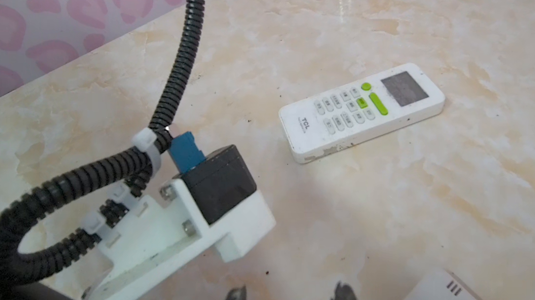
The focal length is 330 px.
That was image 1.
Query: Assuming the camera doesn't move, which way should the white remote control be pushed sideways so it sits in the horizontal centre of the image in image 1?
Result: left
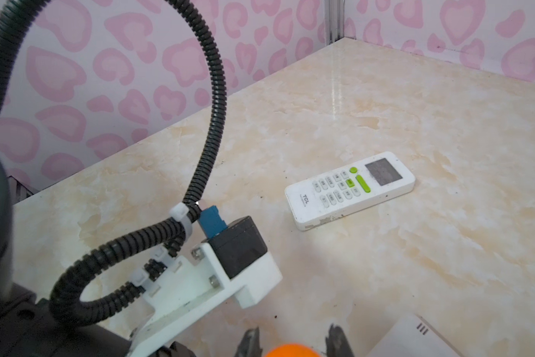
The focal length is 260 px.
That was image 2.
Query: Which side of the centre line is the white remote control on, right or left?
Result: right
